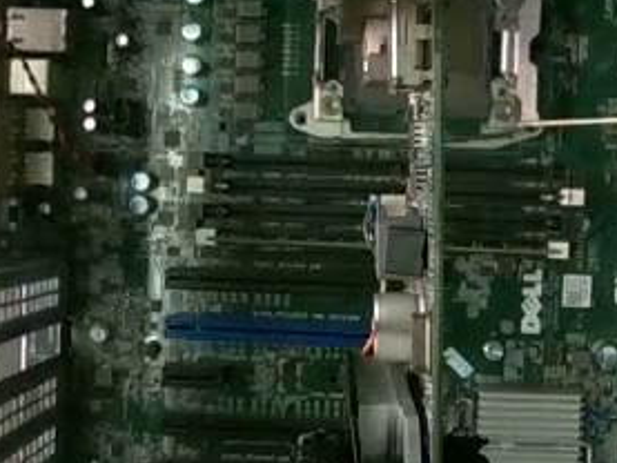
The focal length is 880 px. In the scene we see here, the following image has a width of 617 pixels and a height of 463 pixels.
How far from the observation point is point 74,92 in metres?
0.37

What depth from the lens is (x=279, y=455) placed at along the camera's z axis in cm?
36.7

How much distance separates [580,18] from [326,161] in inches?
4.66

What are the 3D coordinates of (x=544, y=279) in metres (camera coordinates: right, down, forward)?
(0.096, 0.019, 0.355)

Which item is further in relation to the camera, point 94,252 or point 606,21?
point 94,252

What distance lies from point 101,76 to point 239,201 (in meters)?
0.08

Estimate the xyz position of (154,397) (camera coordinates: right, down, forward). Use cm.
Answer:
(-6.4, 7.0, 37.3)

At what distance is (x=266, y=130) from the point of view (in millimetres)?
363

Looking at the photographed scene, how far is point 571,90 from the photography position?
1.152ft

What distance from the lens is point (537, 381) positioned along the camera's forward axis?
0.36 meters

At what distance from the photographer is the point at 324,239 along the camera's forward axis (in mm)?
361

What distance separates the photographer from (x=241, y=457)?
1.210 ft

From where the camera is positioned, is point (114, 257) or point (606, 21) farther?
point (114, 257)

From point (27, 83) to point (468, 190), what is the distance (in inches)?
7.06

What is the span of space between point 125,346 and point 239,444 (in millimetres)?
63

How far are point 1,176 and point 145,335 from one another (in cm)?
8.7

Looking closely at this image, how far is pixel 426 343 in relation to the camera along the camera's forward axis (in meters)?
0.15

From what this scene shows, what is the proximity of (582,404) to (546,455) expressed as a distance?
2.5 centimetres

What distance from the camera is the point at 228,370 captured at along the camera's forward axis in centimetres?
36.6

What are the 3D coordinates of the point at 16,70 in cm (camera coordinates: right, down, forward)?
(-11.3, -6.3, 34.4)
